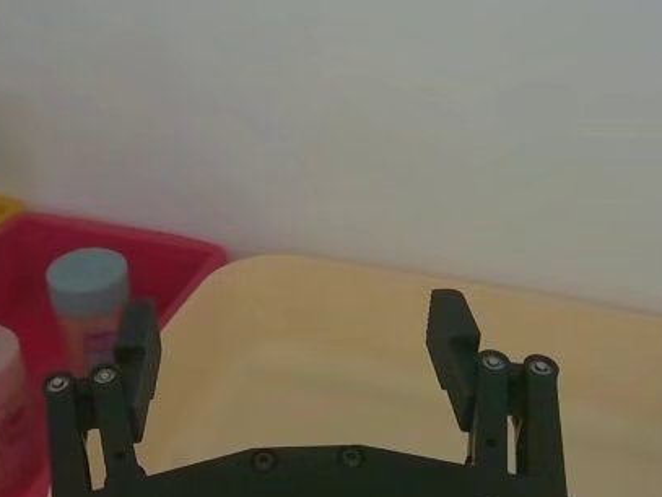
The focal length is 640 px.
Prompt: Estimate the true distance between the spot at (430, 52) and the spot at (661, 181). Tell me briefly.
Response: Just about 0.141 metres.

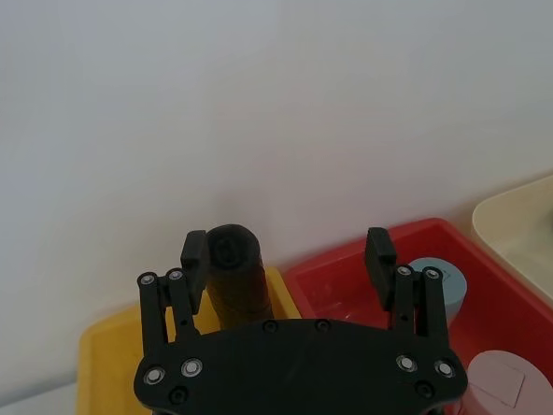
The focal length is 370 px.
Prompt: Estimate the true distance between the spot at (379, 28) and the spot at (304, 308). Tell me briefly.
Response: Just about 0.231 metres.

